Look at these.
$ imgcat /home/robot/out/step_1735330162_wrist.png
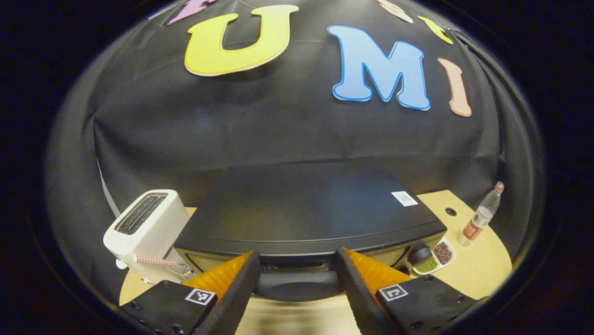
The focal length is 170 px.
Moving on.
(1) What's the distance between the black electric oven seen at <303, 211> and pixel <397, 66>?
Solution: 56.0 centimetres.
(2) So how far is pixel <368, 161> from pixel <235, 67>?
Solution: 47.8 centimetres.
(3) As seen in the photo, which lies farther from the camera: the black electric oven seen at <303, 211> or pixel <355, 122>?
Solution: Pixel <355, 122>.
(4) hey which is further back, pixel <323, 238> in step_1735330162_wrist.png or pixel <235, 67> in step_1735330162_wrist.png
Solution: Pixel <235, 67> in step_1735330162_wrist.png.
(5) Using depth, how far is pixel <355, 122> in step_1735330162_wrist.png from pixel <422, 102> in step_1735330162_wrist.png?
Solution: 28.9 centimetres.
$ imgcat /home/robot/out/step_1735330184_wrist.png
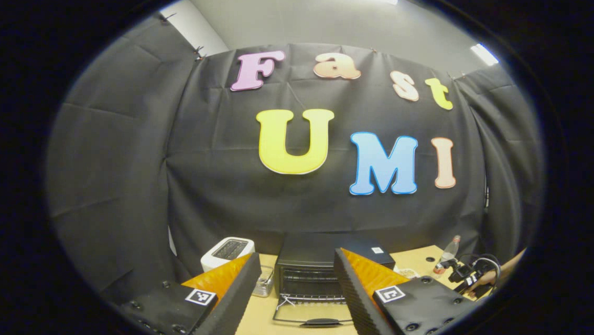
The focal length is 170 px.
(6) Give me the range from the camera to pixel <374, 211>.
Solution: 70.5 centimetres.
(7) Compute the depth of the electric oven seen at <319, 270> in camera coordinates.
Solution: 36.3 centimetres.
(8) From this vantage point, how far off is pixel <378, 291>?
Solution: 5.9 centimetres.
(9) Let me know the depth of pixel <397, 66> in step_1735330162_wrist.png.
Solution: 36.8 centimetres.
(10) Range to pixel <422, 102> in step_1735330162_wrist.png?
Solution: 41.1 centimetres.
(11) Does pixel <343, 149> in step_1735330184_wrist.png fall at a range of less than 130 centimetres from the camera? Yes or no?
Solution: Yes.
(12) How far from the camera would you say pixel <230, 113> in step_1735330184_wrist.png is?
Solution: 77.8 centimetres.
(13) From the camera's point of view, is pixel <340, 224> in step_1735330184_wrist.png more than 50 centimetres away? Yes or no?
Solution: Yes.
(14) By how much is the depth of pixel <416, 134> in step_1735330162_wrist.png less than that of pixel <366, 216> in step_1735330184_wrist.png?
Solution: 25.6 centimetres.
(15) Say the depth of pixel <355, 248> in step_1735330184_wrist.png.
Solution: 46.5 centimetres.
